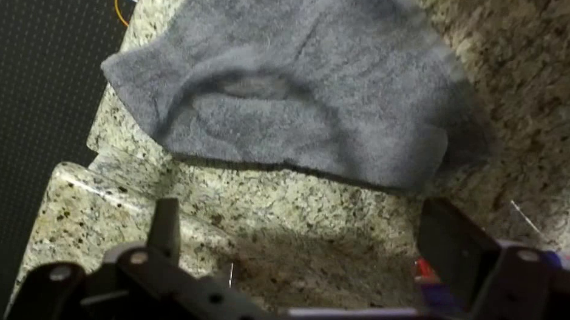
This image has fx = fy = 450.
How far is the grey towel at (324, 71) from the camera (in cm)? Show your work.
Actual size ≈ 40.3 cm
Edge pixels: (104, 71), (462, 71)
Size in pixels = 462 − 104 = 358 px
Distance from the camera = focal length × actual size / size in pixels = 450 × 40.3 / 358 = 50.7 cm
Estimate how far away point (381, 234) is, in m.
0.614
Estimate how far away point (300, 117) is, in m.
0.483
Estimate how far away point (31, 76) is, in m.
1.471
